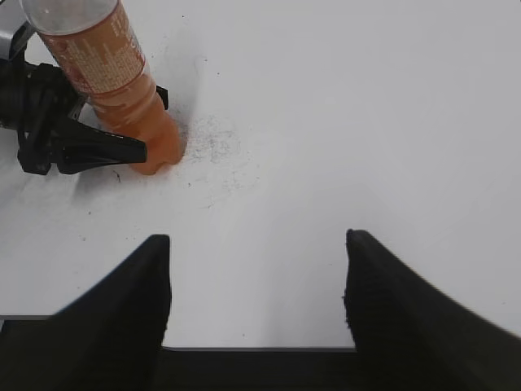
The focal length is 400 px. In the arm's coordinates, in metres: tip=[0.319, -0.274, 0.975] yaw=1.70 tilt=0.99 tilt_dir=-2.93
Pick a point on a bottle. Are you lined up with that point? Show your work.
Bottle: pixel (115, 81)
Where the gripper would land if lowered straight down: (288, 361)
Error right in the image: about -0.112 m
Error up in the image: about 0.174 m
Image right, in the arm's axes = (cos(yaw), sin(yaw)) = (cos(1.70), sin(1.70)) = (-0.129, 0.992)
Image up, in the arm's axes = (-sin(yaw), cos(yaw)) = (-0.992, -0.129)
Move = error right * image right + error up * image up = -0.112 * (-0.129, 0.992) + 0.174 * (-0.992, -0.129) = (-0.158, -0.134) m
Target = tip + move = (0.319, -0.274) + (-0.158, -0.134) = (0.161, -0.408) m
Distance to move = sqrt((-0.158)^2 + (-0.134)^2) = 0.207 m
Lined up (within 0.02 m)? 0.207 >= 0.02, so no
